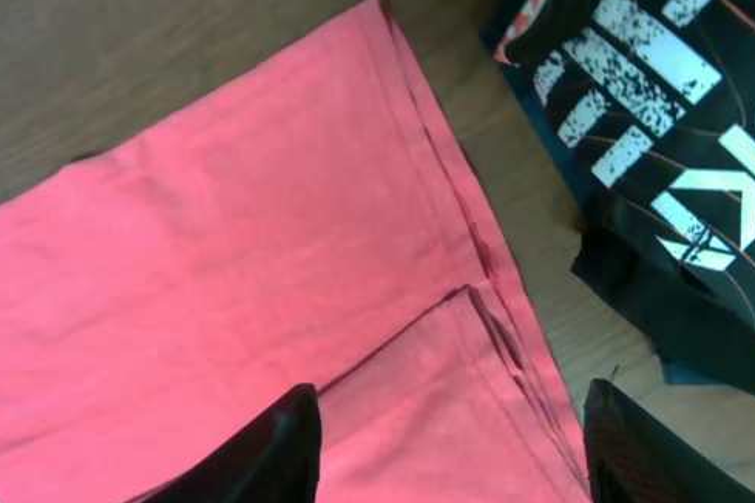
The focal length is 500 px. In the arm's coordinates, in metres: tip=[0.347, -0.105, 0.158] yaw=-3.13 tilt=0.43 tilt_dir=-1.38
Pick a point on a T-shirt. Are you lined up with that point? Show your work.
T-shirt: at (740, 79)
Where the gripper would land: (477, 302)
Offset right in the picture: about 0.084 m
Offset up in the picture: about 0.084 m
Picture right, in the arm's axes = (cos(yaw), sin(yaw)) = (cos(-3.13), sin(-3.13)) = (-1.000, -0.012)
Picture up, in the arm's axes = (-sin(yaw), cos(yaw)) = (0.012, -1.000)
Move = offset right * picture right + offset up * picture up = 0.084 * (-1.000, -0.012) + 0.084 * (0.012, -1.000) = (-0.083, -0.085) m
Target = tip + move = (0.347, -0.105) + (-0.083, -0.085) = (0.264, -0.190) m
Length of the move = sqrt((-0.083)^2 + (-0.085)^2) = 0.119 m
Lined up (within 0.02 m)? 0.119 >= 0.02, so no
